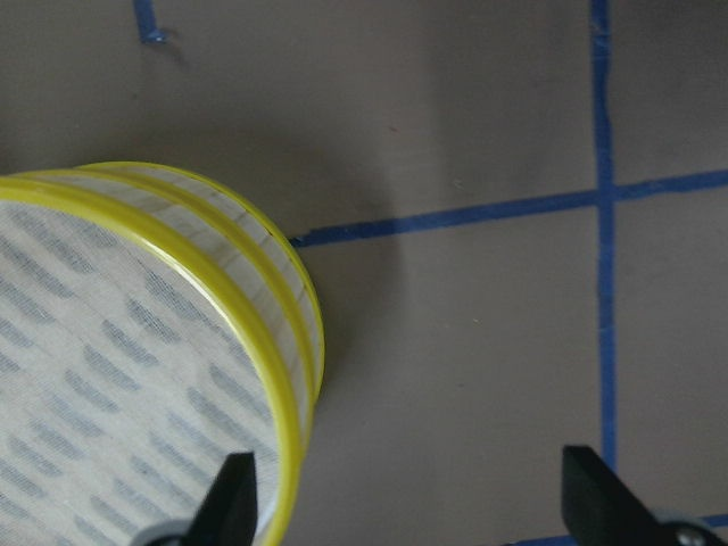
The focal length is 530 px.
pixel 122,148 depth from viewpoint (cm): 30.3
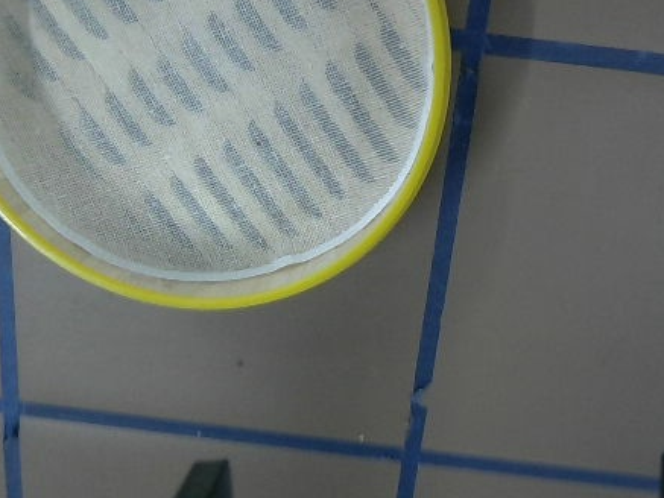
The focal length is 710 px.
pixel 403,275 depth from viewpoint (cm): 38.2
